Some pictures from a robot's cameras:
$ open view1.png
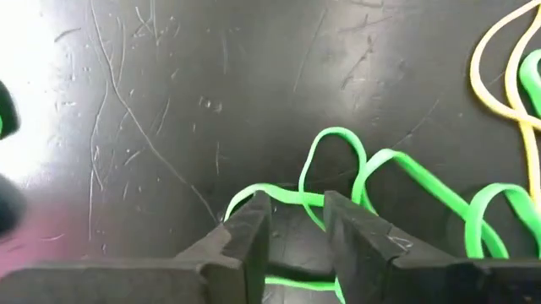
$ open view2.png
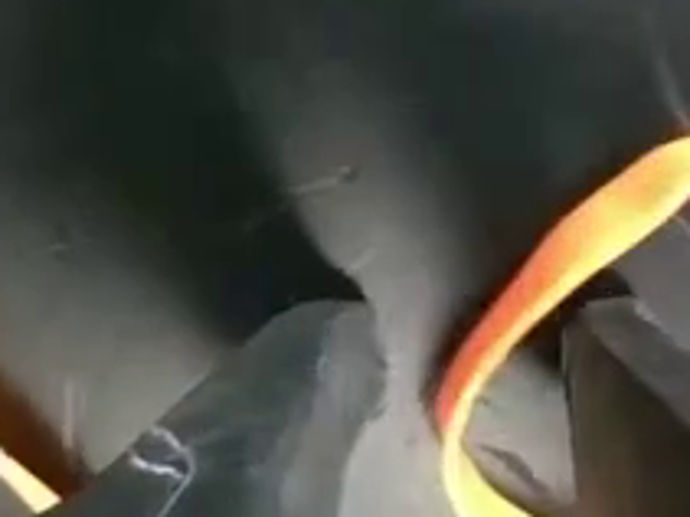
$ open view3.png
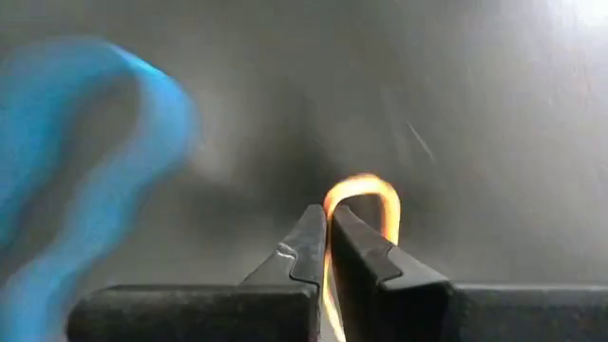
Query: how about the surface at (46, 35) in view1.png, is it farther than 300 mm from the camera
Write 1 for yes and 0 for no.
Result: 0
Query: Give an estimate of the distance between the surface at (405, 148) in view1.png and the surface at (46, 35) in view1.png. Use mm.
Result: 168 mm
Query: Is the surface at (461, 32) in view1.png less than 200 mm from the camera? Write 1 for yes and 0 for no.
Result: 1
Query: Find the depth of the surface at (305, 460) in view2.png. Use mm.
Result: 78 mm
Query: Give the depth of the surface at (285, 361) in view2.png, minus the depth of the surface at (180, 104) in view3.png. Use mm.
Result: -44 mm
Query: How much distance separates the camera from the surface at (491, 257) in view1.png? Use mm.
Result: 112 mm
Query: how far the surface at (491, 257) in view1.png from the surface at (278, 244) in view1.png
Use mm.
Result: 88 mm
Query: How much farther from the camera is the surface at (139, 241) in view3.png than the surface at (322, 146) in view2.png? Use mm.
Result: 39 mm
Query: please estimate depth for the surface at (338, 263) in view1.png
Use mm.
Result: 87 mm
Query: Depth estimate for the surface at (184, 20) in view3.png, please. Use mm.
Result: 130 mm
